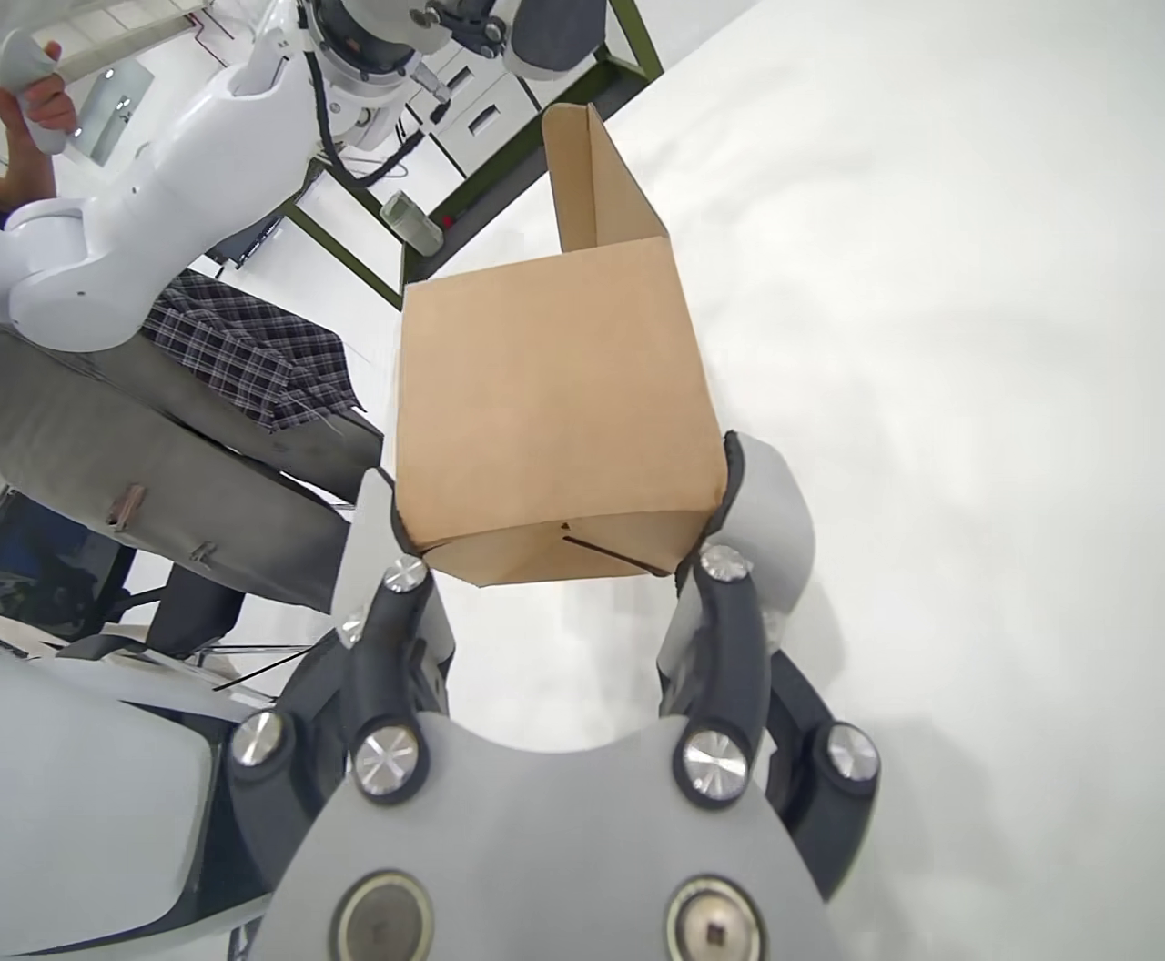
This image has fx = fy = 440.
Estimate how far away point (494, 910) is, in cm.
4.4
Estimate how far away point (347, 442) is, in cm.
73.9
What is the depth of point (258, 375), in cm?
62.9
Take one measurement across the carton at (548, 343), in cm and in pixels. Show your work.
True span ≈ 7.1 cm
Endpoints: (400, 353), (693, 335)
Span in the image = √((693 − 400)² + (353 − 335)²) = 294 px
